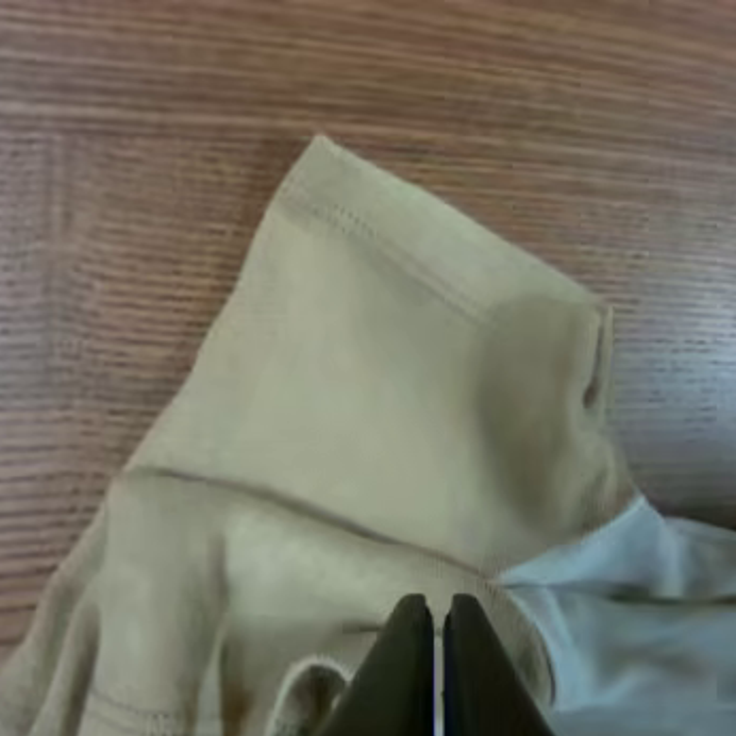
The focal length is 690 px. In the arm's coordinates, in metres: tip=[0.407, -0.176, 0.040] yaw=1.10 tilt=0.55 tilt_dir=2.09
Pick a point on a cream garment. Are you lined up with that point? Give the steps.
Cream garment: pixel (375, 456)
Going straight down, the gripper lands at: (368, 548)
Error right in the image ≈ 0.002 m
Error up in the image ≈ 0.018 m
Image right, in the arm's axes = (cos(yaw), sin(yaw)) = (cos(1.10), sin(1.10)) = (0.454, 0.891)
Image up, in the arm's axes = (-sin(yaw), cos(yaw)) = (-0.891, 0.454)
Move = error right * image right + error up * image up = 0.002 * (0.454, 0.891) + 0.018 * (-0.891, 0.454) = (-0.015, 0.010) m
Goal = tip + move = (0.407, -0.176) + (-0.015, 0.010) = (0.392, -0.166) m
Distance to move = sqrt((-0.015)^2 + 0.010^2) = 0.018 m
Lined up (within 0.02 m)? 0.018 < 0.02, so yes
